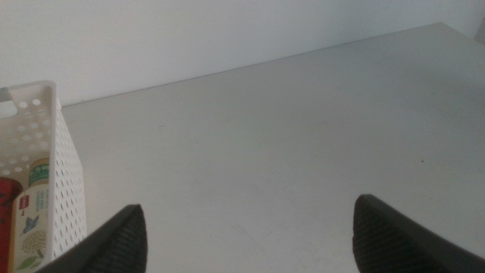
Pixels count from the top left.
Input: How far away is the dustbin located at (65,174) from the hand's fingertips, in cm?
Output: around 31.9 centimeters
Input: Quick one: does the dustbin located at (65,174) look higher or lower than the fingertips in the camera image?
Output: higher
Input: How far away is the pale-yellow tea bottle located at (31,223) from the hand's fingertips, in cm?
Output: around 34.5 centimeters
